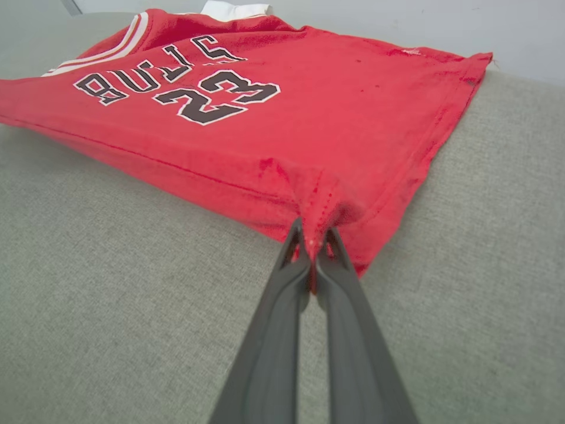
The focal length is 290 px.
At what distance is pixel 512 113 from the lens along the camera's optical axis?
21.3 cm

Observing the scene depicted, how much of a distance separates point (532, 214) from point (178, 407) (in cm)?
23.2

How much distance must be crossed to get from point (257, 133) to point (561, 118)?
24.5cm

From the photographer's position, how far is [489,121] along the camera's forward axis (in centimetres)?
21.0

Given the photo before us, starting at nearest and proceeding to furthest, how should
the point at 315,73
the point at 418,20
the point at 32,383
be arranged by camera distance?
the point at 32,383 < the point at 315,73 < the point at 418,20

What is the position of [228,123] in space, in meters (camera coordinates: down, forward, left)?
(-0.072, 0.236, 0.043)

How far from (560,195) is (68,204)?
0.360m

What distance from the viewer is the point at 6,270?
0.225 metres

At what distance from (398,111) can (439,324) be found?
0.549ft

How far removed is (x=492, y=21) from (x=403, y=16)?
0.412ft

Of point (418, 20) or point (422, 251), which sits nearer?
point (422, 251)

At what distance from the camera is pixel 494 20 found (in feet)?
1.158

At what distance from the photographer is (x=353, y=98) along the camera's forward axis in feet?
0.806

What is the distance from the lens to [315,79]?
0.272m

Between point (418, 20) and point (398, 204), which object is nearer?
point (398, 204)

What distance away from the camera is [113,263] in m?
0.203

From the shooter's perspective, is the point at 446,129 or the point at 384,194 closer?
the point at 384,194

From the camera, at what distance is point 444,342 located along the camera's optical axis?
138mm

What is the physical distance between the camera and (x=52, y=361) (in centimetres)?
18.3

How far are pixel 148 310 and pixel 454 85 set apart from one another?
300 millimetres

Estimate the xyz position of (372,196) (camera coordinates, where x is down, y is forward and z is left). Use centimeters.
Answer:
(-1.0, 17.6, -5.7)

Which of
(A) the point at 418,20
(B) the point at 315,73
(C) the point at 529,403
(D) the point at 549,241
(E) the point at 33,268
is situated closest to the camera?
(C) the point at 529,403

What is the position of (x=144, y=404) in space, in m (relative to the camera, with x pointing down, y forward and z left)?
(0.102, 0.157, 0.073)
